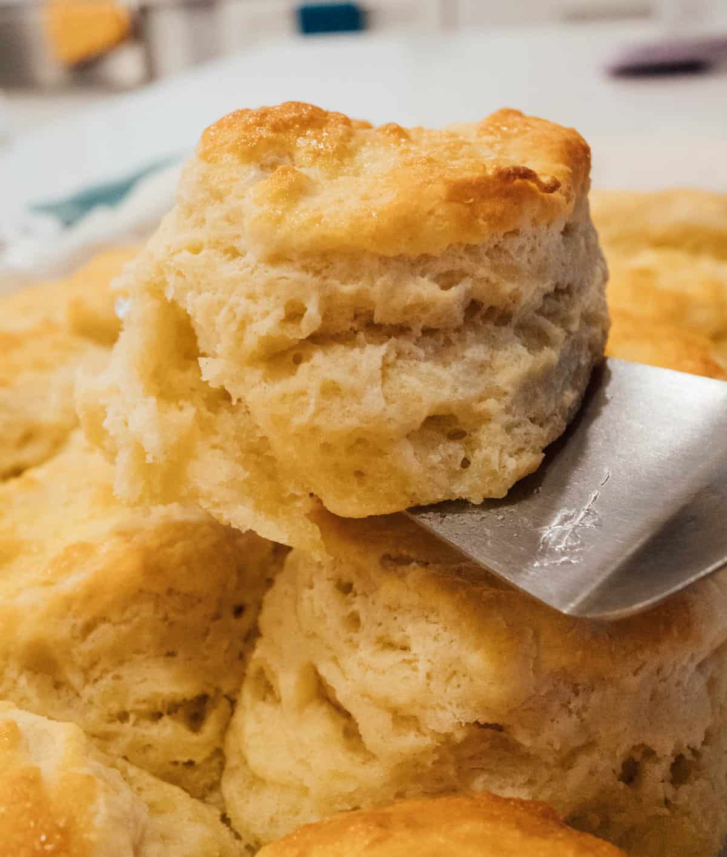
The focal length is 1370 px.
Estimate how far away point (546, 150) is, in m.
0.199
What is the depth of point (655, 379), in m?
0.205
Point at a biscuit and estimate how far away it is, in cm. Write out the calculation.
Pixel: (354, 317)
Endpoints: (88, 433), (589, 219)
Apparent span = √((589 − 88)² + (433 − 219)²) = 545 px
Actual span ≈ 7.3 cm
Distance from the camera = focal length × actual span / apparent span = 1370 × 7.3 / 545 = 18.4 cm
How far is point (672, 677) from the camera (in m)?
0.190
